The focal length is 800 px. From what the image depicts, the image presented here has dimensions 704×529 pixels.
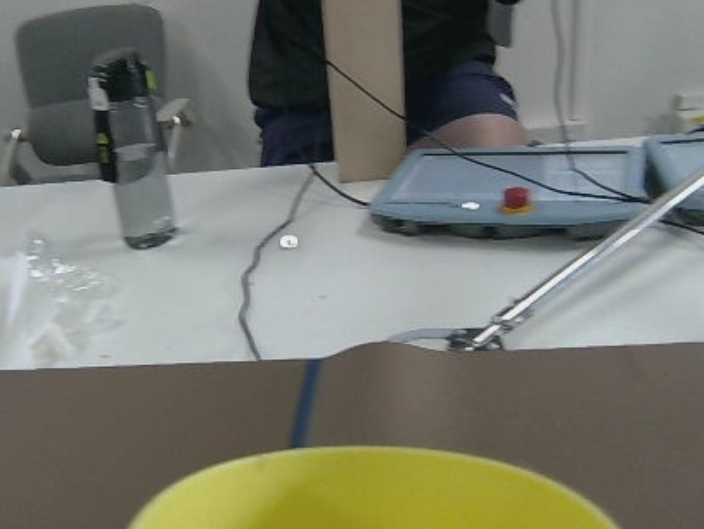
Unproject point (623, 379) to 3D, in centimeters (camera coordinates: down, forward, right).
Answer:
(6.8, 48.3, 15.9)

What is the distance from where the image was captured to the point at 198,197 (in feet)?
3.77

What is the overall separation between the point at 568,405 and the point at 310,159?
0.90m

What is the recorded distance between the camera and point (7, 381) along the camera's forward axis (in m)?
0.55

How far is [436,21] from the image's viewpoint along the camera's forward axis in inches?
47.55

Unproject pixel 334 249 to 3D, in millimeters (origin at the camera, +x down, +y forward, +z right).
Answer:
(-17, 946, -21)

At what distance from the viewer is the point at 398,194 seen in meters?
0.99

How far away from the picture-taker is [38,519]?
41.8 centimetres

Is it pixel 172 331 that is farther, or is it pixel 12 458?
pixel 172 331

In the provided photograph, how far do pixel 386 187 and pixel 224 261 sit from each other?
226mm

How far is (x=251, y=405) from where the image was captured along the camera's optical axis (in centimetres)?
49.3

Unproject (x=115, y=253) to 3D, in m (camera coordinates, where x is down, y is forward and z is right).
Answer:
(-0.014, 1.007, -0.301)

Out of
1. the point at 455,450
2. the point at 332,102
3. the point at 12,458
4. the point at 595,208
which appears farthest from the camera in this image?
the point at 332,102

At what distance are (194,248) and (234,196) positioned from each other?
0.17m

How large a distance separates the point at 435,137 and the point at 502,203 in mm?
261

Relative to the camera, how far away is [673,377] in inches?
18.88

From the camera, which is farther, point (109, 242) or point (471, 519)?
point (109, 242)

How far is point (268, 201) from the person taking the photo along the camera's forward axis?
111.1 centimetres

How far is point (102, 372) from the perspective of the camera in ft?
1.79

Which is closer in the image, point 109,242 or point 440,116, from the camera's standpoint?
point 109,242

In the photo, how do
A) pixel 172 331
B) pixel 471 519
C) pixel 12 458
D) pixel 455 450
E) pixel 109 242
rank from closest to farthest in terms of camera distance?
pixel 471 519, pixel 455 450, pixel 12 458, pixel 172 331, pixel 109 242

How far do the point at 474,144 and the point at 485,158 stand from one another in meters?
0.12

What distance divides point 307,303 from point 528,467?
443mm
